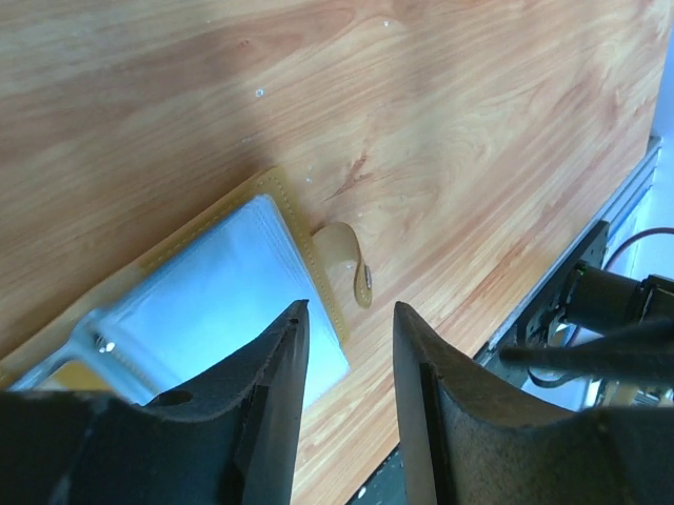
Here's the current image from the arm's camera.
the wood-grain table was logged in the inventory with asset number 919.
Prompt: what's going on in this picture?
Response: a black two-fingered gripper is over a wood-grain table, with a tan stitched holder and a pale blue-white stack under it.

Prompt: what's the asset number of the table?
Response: asset number 919

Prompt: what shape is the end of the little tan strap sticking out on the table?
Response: it's curled over with a rounded end.

Prompt: Estimate the real-world distance between the open card holder at [215, 278] and the surface at [481, 83]. I need it in cm.
Response: 18.7 centimeters

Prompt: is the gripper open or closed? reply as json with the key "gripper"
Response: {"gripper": "open"}

Prompt: Which has the larger depth value, the surface at [50, 287] or the open card holder at [215, 278]?
Response: The open card holder at [215, 278]

